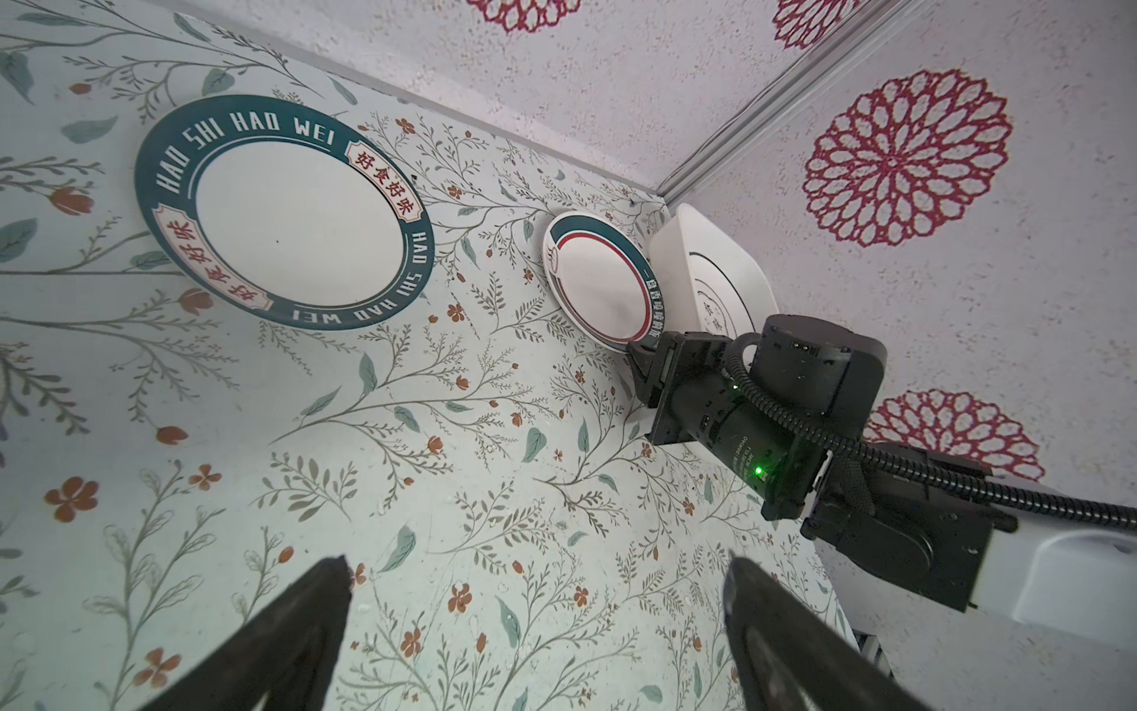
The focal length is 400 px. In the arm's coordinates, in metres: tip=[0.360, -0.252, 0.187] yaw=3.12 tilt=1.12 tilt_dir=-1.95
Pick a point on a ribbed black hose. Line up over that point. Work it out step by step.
Ribbed black hose: pixel (977, 490)
Where the gripper would land: (351, 594)
Offset right in the image: about 0.262 m
Offset up in the image: about 0.045 m
Image right, in the arm's axes = (cos(yaw), sin(yaw)) = (cos(3.12), sin(3.12)) = (-1.000, 0.022)
Image up, in the arm's axes = (-sin(yaw), cos(yaw)) = (-0.022, -1.000)
Move = offset right * image right + offset up * image up = 0.262 * (-1.000, 0.022) + 0.045 * (-0.022, -1.000) = (-0.263, -0.039) m
Target = tip + move = (0.360, -0.252) + (-0.263, -0.039) = (0.097, -0.291) m
Distance to move = sqrt((-0.263)^2 + (-0.039)^2) = 0.266 m
Lined up already (within 0.02 m)? 0.266 >= 0.02, so no
